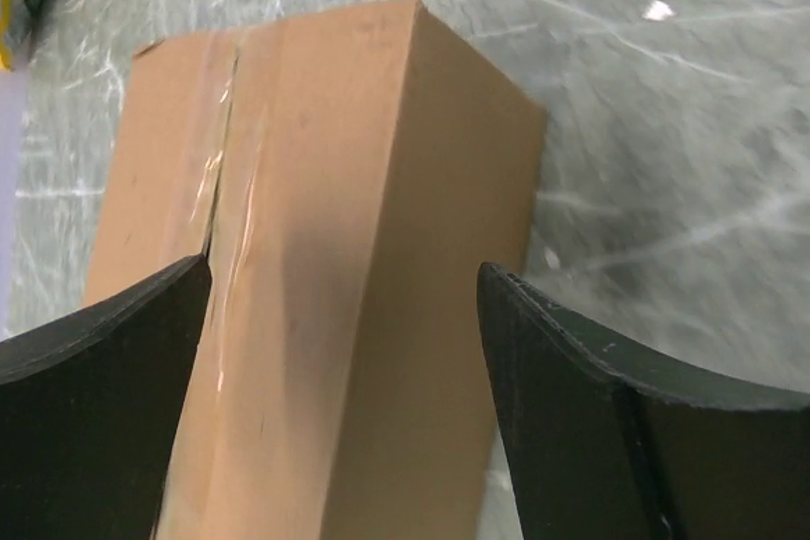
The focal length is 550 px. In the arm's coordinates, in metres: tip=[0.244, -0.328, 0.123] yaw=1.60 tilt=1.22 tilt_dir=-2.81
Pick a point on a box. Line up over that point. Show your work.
Box: pixel (345, 157)
Spot straight below the gripper: (357, 277)
Offset right in the picture ≈ -0.004 m
Offset up in the picture ≈ 0.036 m
Picture right, in the arm's axes = (cos(yaw), sin(yaw)) = (cos(1.60), sin(1.60)) = (-0.029, 1.000)
Picture up, in the arm's axes = (-sin(yaw), cos(yaw)) = (-1.000, -0.029)
Move = offset right × picture right + offset up × picture up = -0.004 × (-0.029, 1.000) + 0.036 × (-1.000, -0.029) = (-0.036, -0.005) m
New position = tip + move = (0.244, -0.328) + (-0.036, -0.005) = (0.208, -0.333) m
Length of the move = √((-0.036)² + (-0.005)²) = 0.036 m
Lined up to begin with (within 0.02 m)? 0.036 ≥ 0.02, so no
